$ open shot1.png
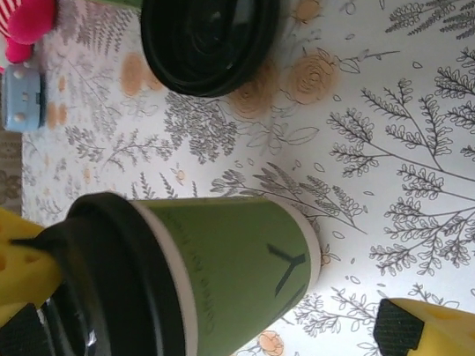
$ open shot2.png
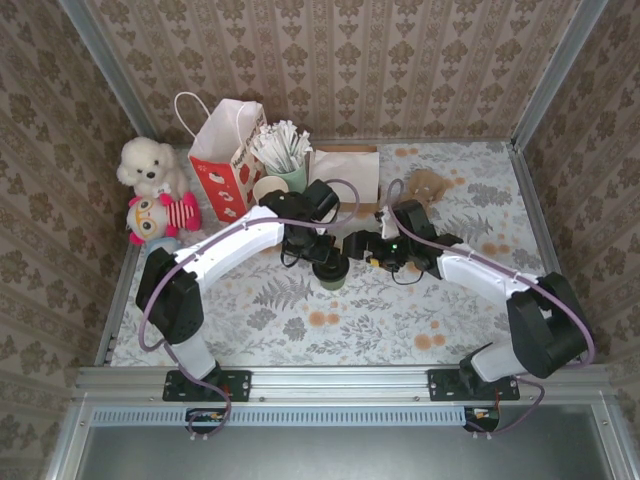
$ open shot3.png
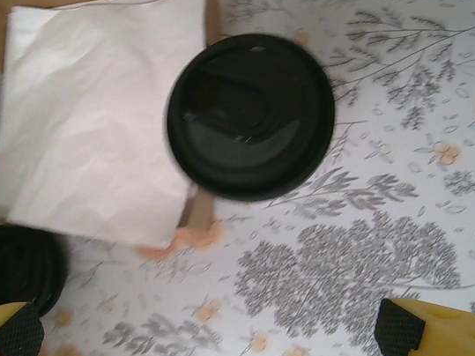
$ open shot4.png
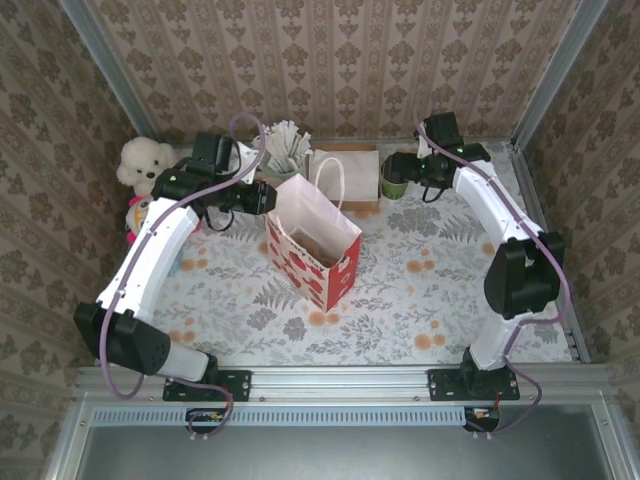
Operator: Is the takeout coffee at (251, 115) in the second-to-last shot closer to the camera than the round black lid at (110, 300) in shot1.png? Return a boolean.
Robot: False
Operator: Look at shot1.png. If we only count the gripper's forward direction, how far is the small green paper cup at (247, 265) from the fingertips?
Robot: 38 millimeters.
